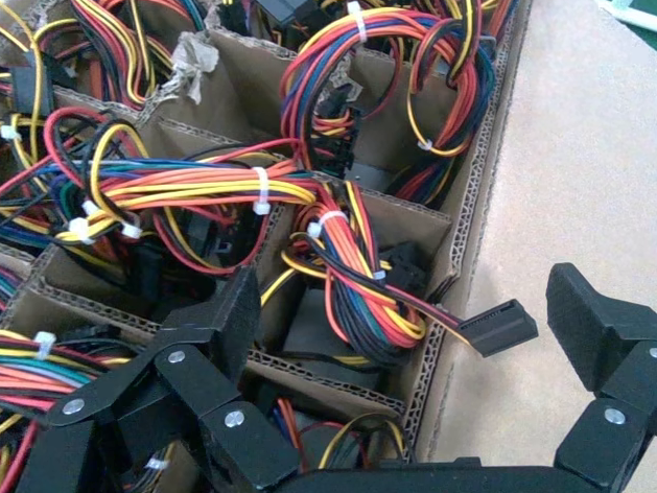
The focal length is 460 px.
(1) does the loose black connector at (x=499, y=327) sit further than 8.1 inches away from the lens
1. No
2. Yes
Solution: 1.
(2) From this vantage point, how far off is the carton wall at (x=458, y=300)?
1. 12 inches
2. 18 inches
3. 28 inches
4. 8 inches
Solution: 4.
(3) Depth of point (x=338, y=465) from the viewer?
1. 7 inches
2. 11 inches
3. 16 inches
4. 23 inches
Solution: 1.
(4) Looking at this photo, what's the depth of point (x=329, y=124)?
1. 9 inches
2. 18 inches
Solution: 1.
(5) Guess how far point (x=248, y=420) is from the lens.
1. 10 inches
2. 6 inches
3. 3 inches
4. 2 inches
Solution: 3.
